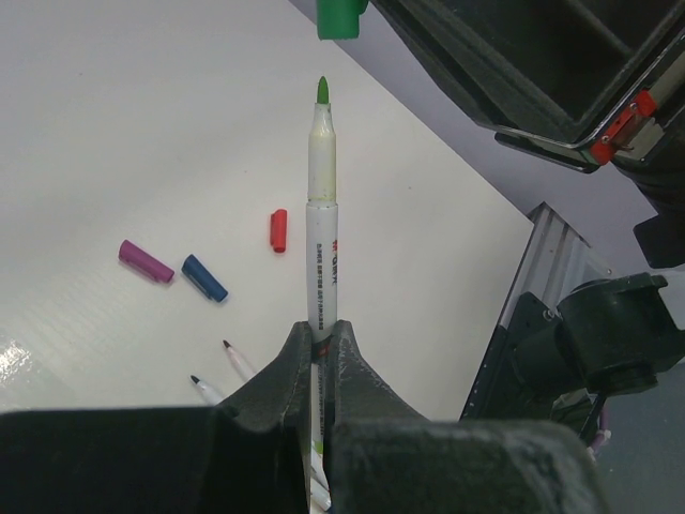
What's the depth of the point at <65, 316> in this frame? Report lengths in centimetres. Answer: 26.6 cm
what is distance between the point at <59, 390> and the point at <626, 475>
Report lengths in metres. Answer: 0.526 m
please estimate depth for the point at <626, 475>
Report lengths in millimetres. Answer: 435 mm
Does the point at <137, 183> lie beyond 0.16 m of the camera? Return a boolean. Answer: true
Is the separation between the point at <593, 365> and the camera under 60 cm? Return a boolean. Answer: true
